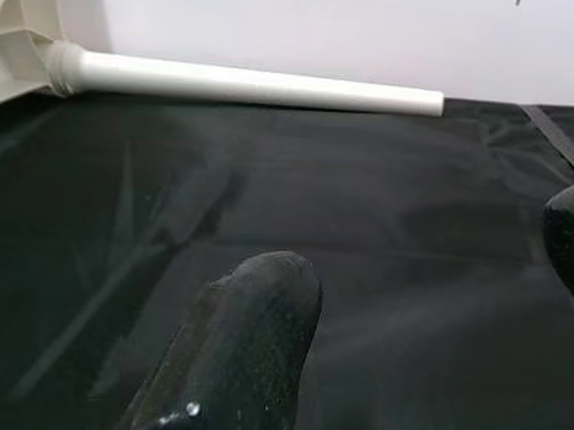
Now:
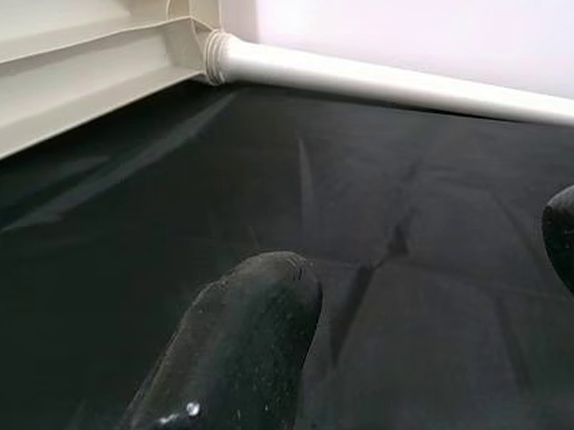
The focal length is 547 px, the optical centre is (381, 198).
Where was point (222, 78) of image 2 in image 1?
[70, 90]
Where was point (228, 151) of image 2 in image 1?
[71, 157]
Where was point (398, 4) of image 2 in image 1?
[240, 9]
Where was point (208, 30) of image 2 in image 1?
[48, 41]
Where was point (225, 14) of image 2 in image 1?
[66, 24]
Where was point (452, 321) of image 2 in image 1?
hidden
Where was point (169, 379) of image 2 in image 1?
on the gripper
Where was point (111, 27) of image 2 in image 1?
out of view
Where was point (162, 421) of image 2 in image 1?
on the gripper
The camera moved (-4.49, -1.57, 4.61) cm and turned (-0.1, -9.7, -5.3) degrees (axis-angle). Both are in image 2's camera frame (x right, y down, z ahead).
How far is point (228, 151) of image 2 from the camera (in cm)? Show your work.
Same point in image 1: (71, 157)
Lens distortion: small
Corrected for the turn = (71, 157) rotated by (0.1, 9.7, 5.3) degrees = (188, 137)
Disparity in x = 188 - 228 = -40 px
Pixels from centre = 188 - 381 = -193 px
Depth = (focal length · move right - pixels from centre · move ahead) / disparity = (547 · (-4.49) - (-193) · 4.61) / (-40) = (-2456.03 - (-889.73)) / (-40) = -1566.3 / (-40) = 39.2 cm
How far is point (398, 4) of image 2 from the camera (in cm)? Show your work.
Same point in image 1: (240, 9)
Lens distortion: small
Corrected for the turn = (240, 9) rotated by (0.1, 9.7, 5.3) degrees = (353, 5)
Disparity in x = 353 - 398 = -45 px
Pixels from centre = 353 - 381 = -28 px
Depth = (focal length · move right - pixels from centre · move ahead) / disparity = (547 · (-4.49) - (-28) · 4.61) / (-45) = (-2456.03 - (-129.08)) / (-45) = -2326.95 / (-45) = 51.7 cm
